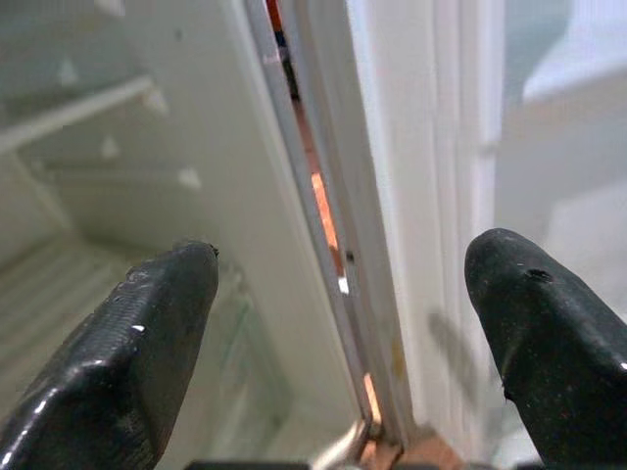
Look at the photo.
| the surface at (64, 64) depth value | 32.0cm |
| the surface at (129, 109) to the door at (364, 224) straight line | 21.0cm |
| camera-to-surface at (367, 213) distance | 29.6cm |
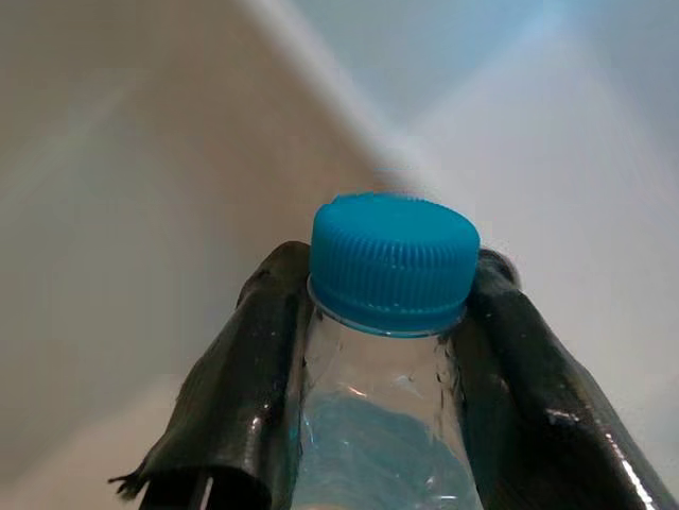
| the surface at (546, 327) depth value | 6.7cm |
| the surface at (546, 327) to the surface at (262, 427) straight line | 4.5cm |
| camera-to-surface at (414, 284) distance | 6.6cm |
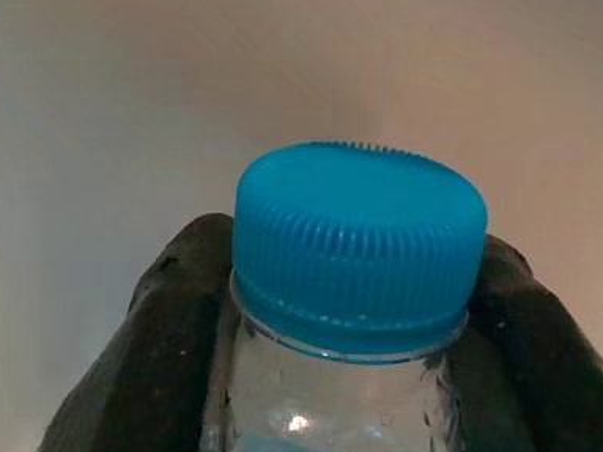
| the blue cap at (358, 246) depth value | 6.5cm |
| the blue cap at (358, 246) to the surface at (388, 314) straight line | 0.8cm |
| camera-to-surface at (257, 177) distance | 7.3cm |
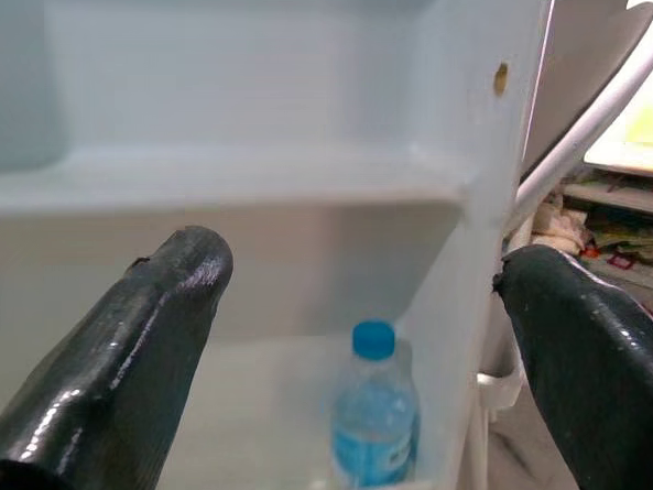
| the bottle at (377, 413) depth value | 32.2cm |
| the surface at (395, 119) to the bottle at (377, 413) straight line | 20.7cm |
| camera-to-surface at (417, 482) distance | 32.9cm |
